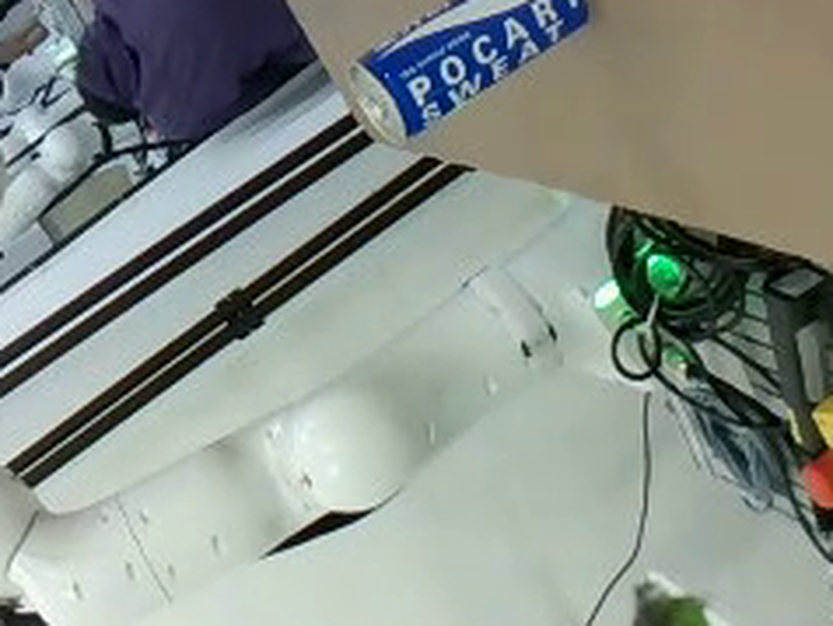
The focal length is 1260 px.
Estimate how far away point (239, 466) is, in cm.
107.3
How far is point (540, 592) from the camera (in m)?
1.457
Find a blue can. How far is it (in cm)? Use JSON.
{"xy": [463, 47], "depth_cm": 66.0}
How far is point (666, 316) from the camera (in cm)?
103.9
